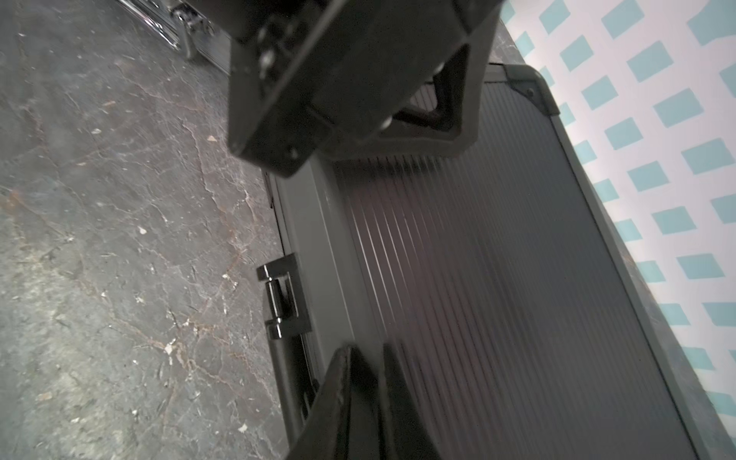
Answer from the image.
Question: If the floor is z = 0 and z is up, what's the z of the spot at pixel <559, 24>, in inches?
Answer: approximately 1.3 inches

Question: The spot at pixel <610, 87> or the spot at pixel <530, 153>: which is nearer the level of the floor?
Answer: the spot at pixel <610, 87>

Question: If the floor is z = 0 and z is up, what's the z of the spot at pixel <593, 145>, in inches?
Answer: approximately 0.0 inches

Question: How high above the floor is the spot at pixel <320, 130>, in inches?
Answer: approximately 5.7 inches

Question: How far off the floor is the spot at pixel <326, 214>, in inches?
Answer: approximately 4.0 inches

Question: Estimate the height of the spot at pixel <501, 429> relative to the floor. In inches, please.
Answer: approximately 3.8 inches

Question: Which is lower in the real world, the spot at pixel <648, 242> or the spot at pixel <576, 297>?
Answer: the spot at pixel <648, 242>

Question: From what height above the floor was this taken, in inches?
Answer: approximately 7.8 inches

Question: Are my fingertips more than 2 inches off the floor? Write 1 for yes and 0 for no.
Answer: 1

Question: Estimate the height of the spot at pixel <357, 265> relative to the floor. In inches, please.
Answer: approximately 4.0 inches

